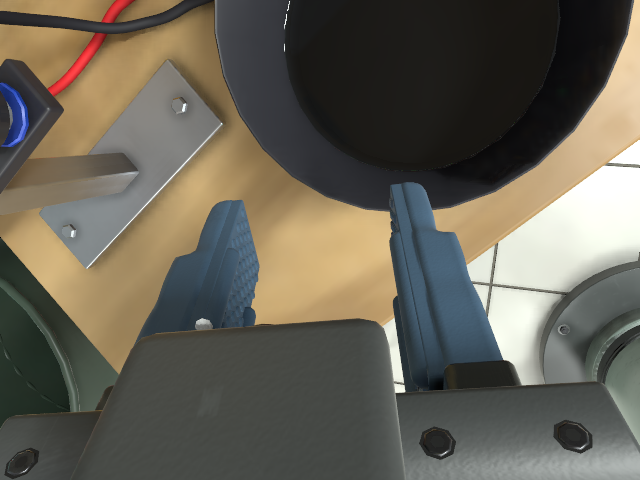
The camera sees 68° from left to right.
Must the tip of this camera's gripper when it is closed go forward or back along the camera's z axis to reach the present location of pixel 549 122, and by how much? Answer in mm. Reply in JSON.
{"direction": "forward", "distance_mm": 66}

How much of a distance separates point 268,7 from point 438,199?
14.4 centimetres

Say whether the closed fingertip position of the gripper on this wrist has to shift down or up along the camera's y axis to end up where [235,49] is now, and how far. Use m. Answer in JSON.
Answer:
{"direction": "up", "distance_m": 0.093}

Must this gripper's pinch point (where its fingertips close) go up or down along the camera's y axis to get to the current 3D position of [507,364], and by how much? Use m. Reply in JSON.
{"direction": "down", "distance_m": 0.026}

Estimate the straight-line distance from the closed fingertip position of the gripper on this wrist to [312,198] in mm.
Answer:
172

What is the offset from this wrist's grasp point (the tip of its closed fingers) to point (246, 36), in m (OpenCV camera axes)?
(-0.039, -0.103, 0.091)

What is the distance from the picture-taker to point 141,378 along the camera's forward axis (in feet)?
0.172

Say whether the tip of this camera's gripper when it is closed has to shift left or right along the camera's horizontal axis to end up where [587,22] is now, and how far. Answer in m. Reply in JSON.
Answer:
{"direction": "right", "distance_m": 0.123}

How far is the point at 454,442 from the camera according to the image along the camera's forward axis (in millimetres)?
65

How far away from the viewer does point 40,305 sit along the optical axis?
670mm

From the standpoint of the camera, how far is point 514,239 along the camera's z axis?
1124 millimetres

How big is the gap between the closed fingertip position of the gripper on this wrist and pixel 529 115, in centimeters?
15.9

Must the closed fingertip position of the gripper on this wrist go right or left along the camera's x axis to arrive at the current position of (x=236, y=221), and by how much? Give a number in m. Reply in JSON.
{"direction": "left", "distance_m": 0.025}

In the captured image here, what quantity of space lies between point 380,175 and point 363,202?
50 millimetres

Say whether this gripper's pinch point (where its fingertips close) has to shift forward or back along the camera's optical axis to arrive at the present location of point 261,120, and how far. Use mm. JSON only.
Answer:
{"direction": "forward", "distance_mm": 87}

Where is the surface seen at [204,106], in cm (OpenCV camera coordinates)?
(-7.9, -9.2, 32.5)

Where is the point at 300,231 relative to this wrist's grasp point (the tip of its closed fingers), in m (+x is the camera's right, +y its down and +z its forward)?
(-0.014, -0.002, 0.178)

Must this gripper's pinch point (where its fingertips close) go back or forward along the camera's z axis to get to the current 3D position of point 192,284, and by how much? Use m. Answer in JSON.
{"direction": "back", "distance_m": 0.041}

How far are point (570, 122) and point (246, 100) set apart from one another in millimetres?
151

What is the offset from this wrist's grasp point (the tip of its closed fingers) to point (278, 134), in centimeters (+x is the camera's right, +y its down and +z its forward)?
(-2.2, -5.2, 9.4)
